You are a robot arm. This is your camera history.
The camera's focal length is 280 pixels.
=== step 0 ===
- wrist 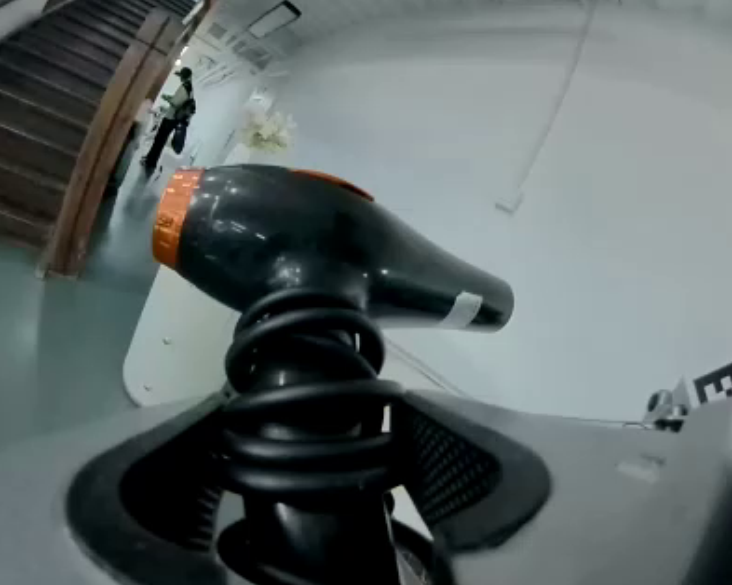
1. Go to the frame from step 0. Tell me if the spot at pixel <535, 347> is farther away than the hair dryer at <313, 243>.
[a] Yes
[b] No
[a]
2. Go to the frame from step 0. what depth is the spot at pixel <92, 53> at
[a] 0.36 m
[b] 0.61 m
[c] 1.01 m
[c]
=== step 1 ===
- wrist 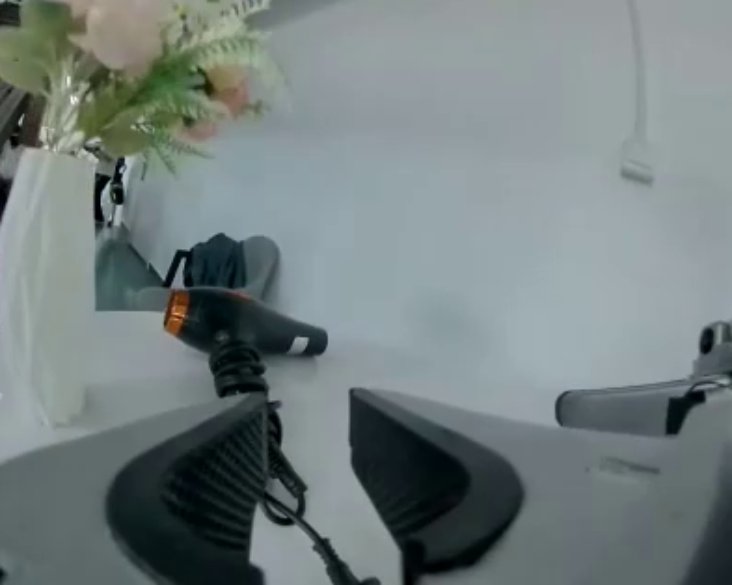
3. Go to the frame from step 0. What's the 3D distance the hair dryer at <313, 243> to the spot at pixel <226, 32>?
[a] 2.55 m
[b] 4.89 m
[b]
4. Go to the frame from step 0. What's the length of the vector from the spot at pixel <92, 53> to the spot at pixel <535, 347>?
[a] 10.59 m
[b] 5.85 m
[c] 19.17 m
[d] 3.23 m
[d]
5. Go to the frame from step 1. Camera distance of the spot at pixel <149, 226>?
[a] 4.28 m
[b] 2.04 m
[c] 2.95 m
[b]
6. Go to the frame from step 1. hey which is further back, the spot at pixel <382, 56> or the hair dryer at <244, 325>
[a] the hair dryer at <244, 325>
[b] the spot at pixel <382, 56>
[b]
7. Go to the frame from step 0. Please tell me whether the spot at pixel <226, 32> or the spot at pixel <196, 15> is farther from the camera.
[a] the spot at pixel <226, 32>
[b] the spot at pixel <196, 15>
[a]
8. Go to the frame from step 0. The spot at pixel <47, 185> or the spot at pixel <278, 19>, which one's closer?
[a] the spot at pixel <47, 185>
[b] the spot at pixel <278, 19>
[a]
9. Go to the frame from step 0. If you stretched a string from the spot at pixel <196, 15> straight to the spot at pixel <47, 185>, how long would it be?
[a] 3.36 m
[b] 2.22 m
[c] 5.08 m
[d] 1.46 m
[b]
